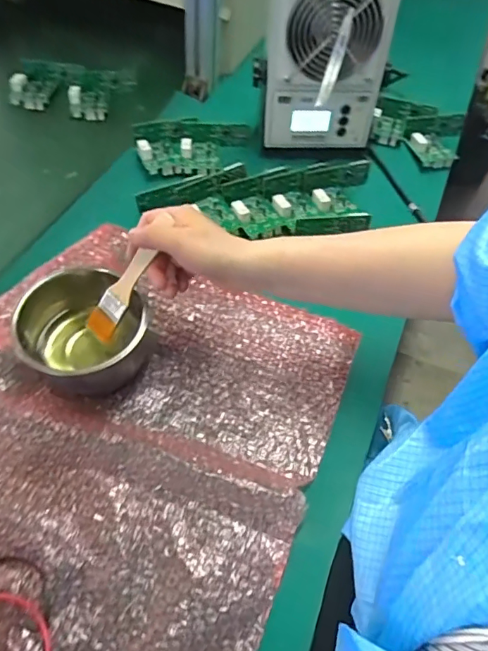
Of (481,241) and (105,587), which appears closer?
(481,241)

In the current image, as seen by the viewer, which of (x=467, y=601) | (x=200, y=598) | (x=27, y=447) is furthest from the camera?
(x=27, y=447)

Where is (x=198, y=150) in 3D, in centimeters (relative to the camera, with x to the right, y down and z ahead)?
(-6.6, -25.7, 67.8)

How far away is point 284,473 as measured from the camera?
16.88 inches

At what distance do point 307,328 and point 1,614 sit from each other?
1.232 feet

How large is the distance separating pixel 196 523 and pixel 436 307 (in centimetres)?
27.9

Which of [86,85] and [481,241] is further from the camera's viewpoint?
[86,85]

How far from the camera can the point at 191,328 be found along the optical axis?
51.5 centimetres

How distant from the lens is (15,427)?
0.42m

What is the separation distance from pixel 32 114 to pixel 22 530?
609 millimetres

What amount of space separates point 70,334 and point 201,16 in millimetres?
530

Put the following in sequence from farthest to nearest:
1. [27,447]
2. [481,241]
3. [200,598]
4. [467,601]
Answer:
[27,447], [200,598], [481,241], [467,601]

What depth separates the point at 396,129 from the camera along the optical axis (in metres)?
0.71

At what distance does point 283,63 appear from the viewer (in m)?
0.58

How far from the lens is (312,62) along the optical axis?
1.858 ft

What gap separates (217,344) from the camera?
0.51 meters

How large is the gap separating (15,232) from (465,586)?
618 millimetres

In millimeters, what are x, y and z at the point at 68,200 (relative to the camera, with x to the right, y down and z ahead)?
(-240, -171, 634)

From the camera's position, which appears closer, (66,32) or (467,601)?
(467,601)

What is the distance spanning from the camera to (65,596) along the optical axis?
0.36m

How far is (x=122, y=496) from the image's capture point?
1.336 feet

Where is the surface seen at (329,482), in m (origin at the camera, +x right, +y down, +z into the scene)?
(0.081, 0.148, 0.429)

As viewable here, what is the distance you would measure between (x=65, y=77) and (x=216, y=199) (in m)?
0.36
